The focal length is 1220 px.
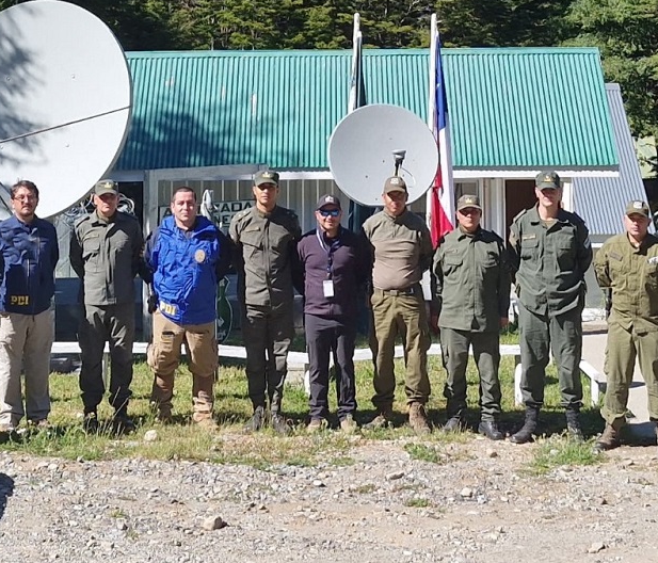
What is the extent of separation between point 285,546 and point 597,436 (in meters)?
3.51

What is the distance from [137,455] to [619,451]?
144 inches

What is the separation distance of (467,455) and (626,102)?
3469 cm

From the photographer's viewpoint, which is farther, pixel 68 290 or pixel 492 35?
pixel 492 35

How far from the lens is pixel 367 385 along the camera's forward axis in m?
12.4

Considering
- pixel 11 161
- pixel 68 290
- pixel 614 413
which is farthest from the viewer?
pixel 68 290

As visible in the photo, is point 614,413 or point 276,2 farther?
point 276,2

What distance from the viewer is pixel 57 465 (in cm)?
868

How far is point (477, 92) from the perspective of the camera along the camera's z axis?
19.6 metres

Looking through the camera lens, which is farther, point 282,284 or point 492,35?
point 492,35

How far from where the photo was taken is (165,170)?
55.4 feet

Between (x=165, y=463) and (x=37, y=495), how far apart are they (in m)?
1.09

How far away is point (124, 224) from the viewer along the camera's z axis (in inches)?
384

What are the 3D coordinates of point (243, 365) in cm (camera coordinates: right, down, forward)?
(-96, 94, 1380)

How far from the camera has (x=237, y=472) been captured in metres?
8.67

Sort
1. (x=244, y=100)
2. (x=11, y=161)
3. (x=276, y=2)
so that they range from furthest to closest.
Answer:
(x=276, y=2) > (x=244, y=100) > (x=11, y=161)

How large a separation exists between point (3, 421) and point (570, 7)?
4244cm

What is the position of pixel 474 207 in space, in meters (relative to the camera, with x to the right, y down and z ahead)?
(1.14, -0.58, 9.61)

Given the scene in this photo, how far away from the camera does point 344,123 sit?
1190 cm

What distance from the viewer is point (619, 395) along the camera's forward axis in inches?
365

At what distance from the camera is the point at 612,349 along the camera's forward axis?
933 centimetres

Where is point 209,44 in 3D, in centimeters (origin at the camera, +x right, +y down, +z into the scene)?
(-510, -1013, 5198)

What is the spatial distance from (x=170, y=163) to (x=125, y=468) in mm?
10012
